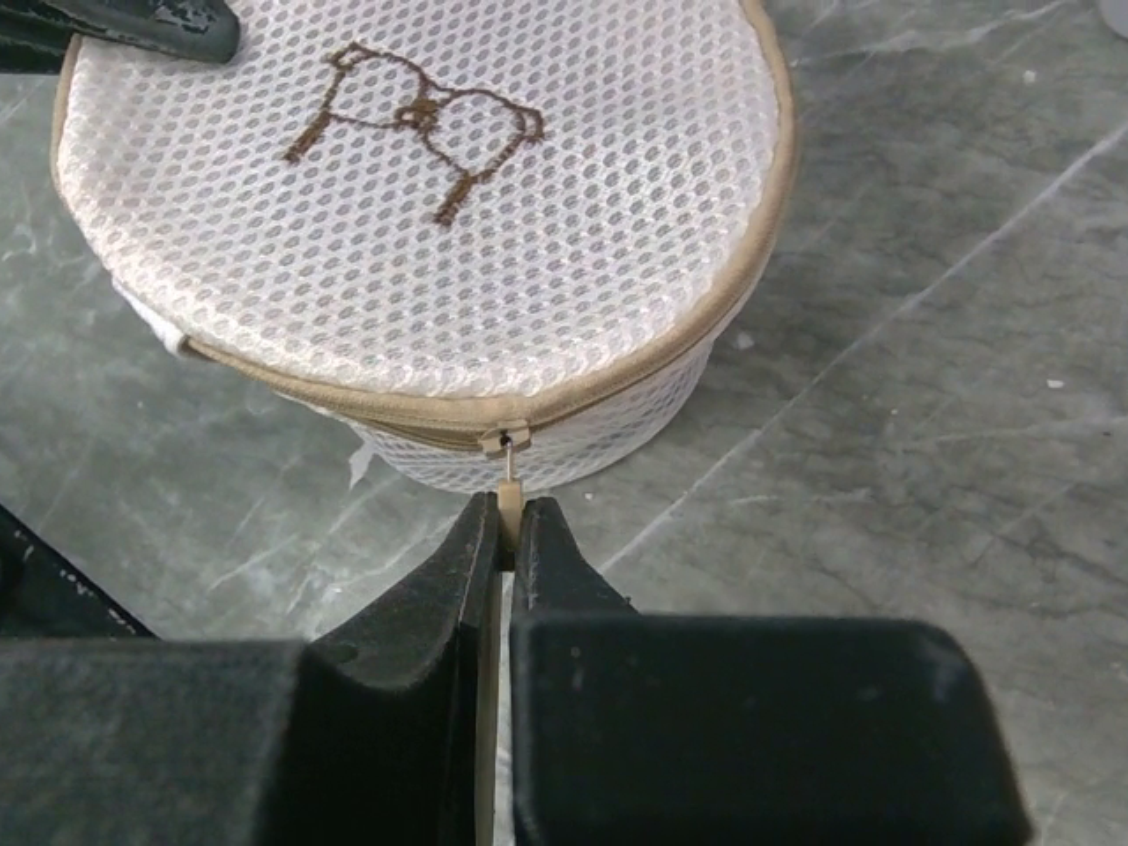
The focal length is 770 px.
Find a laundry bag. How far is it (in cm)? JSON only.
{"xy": [432, 212], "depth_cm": 15.7}
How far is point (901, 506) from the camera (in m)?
0.249
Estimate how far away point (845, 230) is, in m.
0.271
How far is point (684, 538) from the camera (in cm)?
27.0
